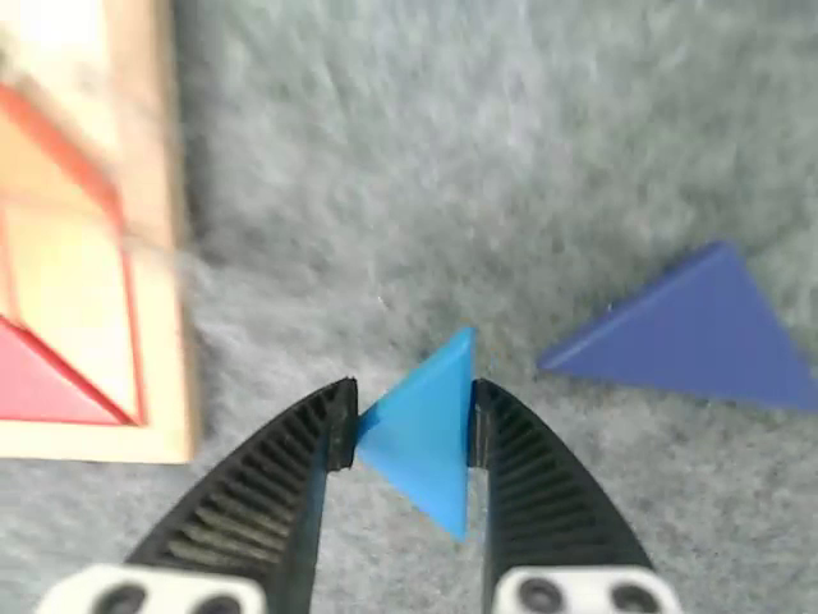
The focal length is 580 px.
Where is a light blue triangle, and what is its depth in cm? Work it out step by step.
Location: (424, 441)
Edges: (357, 429), (467, 434)
Span in the image = sqrt((467 - 357)^2 + (434 - 429)^2) = 110 px
Actual span ≈ 2.3 cm
Depth = focal length * actual span / span in the image = 580 * 2.3 / 110 = 12.1 cm
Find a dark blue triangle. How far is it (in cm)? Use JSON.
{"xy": [690, 335], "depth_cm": 12.8}
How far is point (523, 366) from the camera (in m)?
0.142
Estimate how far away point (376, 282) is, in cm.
13.6
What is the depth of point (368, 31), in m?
0.118
